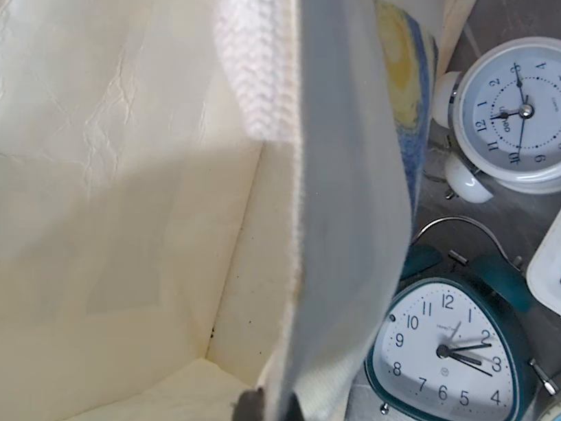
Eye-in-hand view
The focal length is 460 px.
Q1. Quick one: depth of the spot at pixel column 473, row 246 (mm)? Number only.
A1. 307

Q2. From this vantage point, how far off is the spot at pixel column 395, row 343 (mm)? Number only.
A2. 295

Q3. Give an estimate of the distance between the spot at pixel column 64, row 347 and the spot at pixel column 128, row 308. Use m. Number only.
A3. 0.042

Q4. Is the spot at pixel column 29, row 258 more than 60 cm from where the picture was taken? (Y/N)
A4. N.

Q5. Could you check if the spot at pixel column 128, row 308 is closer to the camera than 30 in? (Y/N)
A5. Y.

